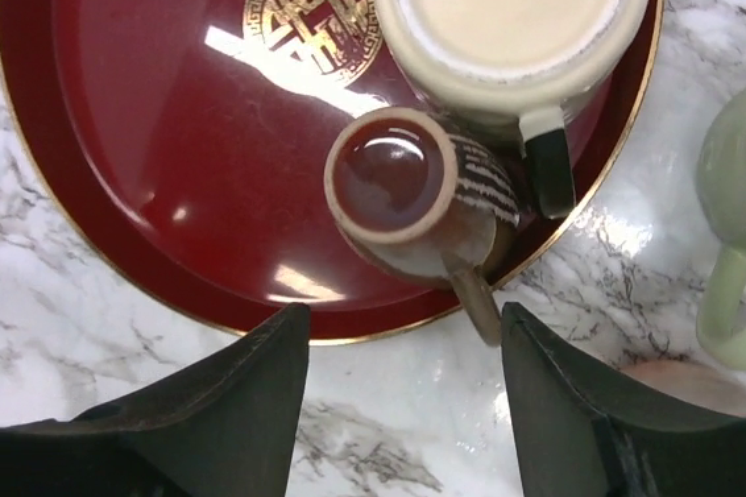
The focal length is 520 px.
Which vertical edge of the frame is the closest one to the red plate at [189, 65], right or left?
left
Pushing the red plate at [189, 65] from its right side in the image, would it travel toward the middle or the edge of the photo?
the edge
